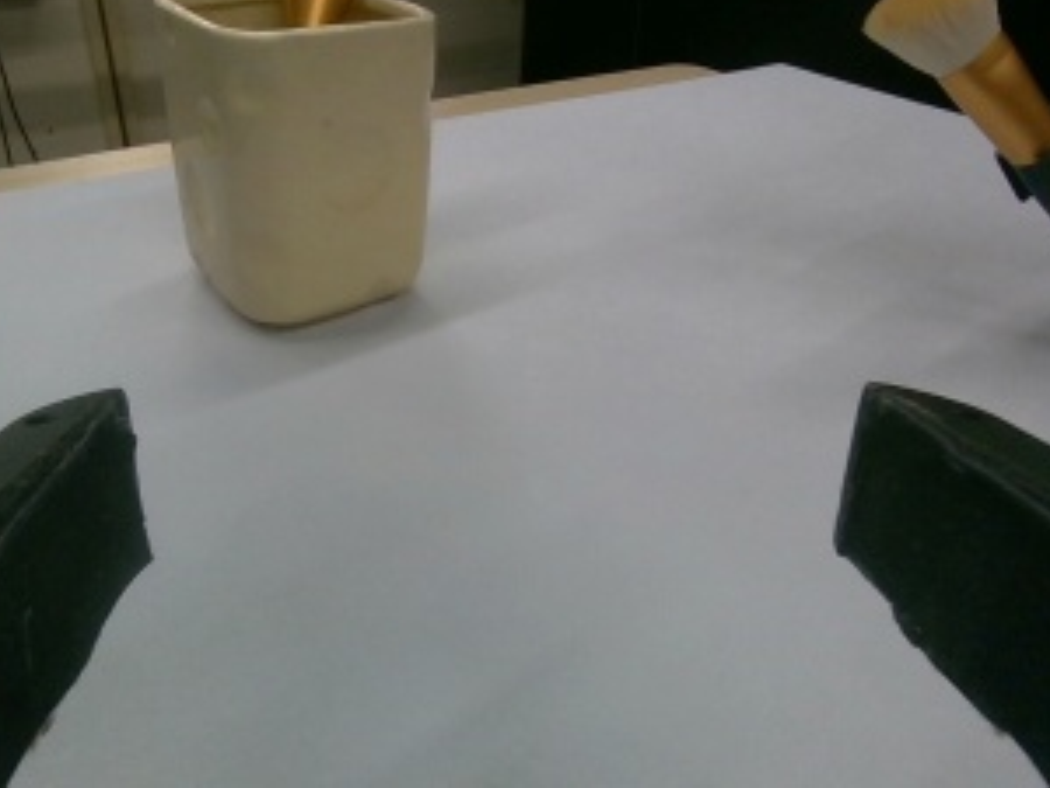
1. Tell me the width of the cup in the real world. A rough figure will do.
10 cm
